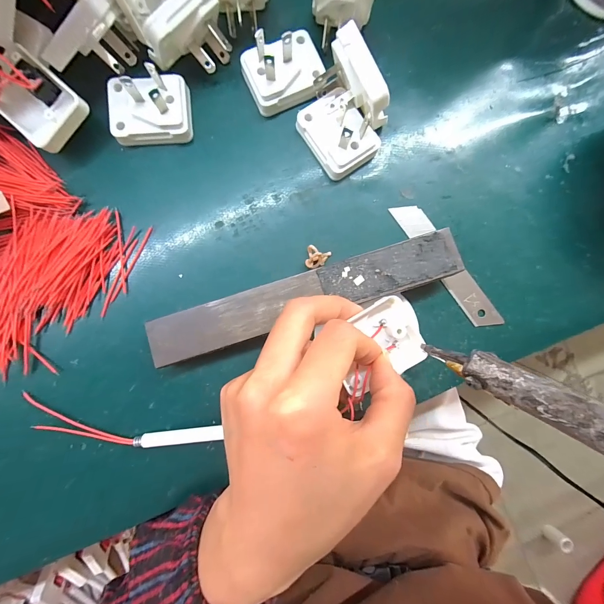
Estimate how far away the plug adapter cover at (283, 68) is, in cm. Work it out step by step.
Endpoints: (259, 29), (295, 106)
Actual span ≈ 5.2 cm
Apparent span = √((295 − 259)² + (106 − 29)²) = 85 px
Focal length ≈ 300 px
Depth = focal length × actual span ÷ apparent span = 300 × 5.2 ÷ 85 = 18.4 cm
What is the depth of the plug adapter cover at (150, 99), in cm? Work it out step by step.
Endpoints: (107, 104), (191, 104)
Actual span ≈ 5.1 cm
Apparent span = 191 − 107 = 84 px
Depth = focal length × actual span ÷ apparent span = 300 × 5.1 ÷ 84 = 18.2 cm
